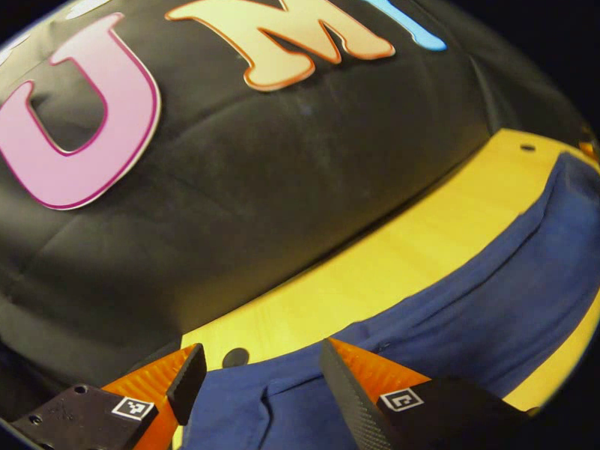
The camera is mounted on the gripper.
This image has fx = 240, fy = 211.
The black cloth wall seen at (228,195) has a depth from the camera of 35.7 cm.
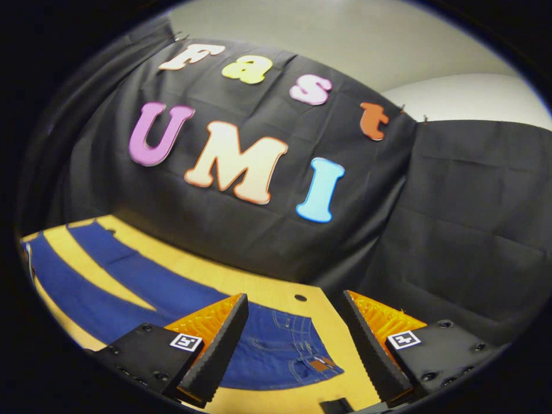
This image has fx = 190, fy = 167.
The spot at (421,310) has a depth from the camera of 54.8 cm.
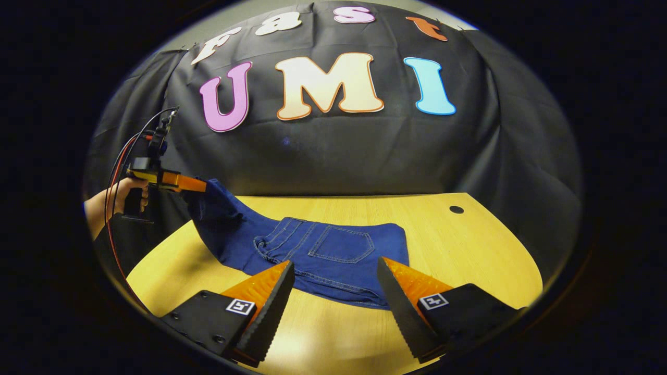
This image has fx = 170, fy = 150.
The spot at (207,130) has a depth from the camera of 53.3 cm.
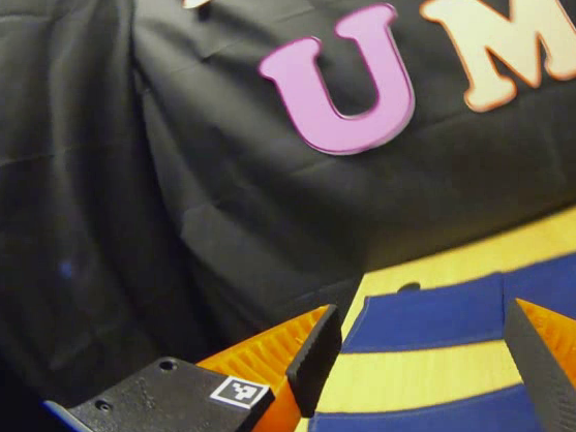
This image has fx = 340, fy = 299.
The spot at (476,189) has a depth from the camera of 57.5 cm.
